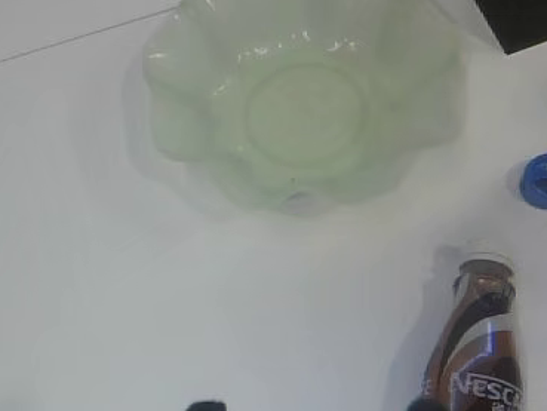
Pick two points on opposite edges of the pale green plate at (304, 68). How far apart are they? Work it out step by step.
Real span ~ 21.5 cm
Opposite edges: (150, 85), (459, 65)
Span in pixels = sqrt((459 - 150)**2 + (85 - 65)**2) = 310 px
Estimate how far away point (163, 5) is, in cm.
60.4
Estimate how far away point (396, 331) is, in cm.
47.9
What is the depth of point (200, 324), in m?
0.492
